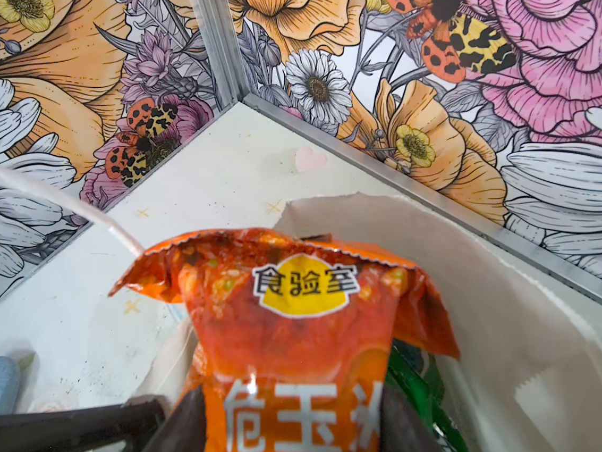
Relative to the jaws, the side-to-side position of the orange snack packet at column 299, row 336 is 0.3 centimetres to the right.
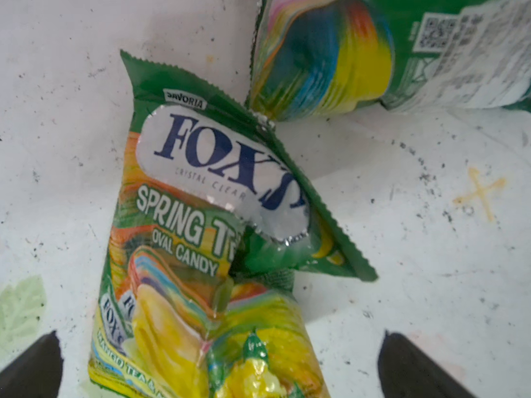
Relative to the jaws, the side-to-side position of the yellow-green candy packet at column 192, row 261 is 0.9 centimetres to the left.
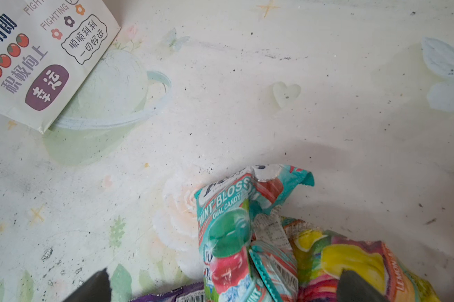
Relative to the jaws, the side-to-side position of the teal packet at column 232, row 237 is 0.8 centimetres to the right.
